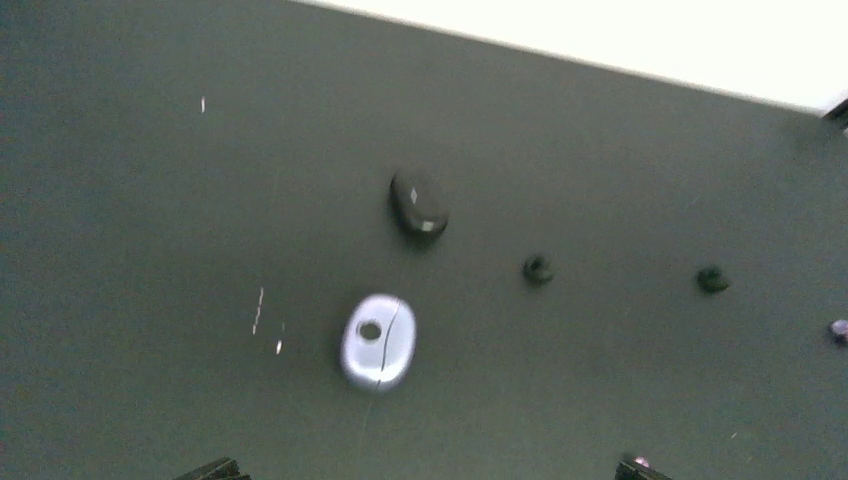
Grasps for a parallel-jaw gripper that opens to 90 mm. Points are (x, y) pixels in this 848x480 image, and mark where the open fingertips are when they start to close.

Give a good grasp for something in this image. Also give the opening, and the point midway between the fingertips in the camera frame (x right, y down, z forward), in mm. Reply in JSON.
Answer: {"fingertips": [[377, 216], [451, 202]], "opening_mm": 69, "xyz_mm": [-10, -28, 367]}

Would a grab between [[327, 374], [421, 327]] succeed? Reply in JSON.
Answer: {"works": true}

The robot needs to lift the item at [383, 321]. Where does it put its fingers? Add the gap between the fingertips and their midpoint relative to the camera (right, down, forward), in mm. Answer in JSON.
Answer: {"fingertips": [[327, 337], [420, 354]], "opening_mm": 65, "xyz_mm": [-36, 70, 296]}

